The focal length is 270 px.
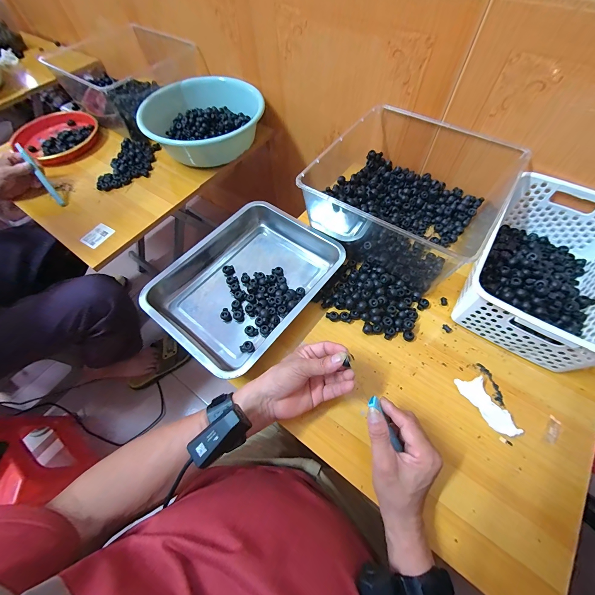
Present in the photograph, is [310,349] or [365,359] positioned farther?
[365,359]

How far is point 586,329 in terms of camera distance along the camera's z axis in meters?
0.427

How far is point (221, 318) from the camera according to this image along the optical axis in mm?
493

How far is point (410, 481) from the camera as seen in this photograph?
30.0 cm

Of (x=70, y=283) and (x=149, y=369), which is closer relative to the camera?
(x=70, y=283)

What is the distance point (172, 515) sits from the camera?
307 mm

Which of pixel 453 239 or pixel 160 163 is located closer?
pixel 453 239

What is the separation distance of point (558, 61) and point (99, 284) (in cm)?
90.2

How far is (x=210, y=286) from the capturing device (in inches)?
20.95

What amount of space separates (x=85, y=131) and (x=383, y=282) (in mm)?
951

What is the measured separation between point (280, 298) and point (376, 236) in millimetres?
215

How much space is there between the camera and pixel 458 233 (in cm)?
55.6

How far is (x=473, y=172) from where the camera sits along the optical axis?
21.98 inches

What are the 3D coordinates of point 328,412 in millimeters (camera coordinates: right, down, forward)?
(46, 173, 410)

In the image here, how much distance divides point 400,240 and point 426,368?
9.71 inches

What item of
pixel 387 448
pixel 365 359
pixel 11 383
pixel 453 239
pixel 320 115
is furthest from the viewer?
pixel 11 383

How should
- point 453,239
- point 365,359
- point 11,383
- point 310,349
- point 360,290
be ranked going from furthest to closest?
point 11,383 > point 453,239 > point 360,290 > point 365,359 > point 310,349

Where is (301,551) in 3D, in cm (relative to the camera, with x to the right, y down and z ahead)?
(0.4, 25.6, 27.6)

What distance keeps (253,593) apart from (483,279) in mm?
517

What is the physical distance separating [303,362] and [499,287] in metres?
0.359

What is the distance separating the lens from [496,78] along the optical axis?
1.443ft

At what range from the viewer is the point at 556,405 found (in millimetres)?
407

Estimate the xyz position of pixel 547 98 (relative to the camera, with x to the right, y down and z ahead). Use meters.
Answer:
(0.385, -0.306, 0.421)
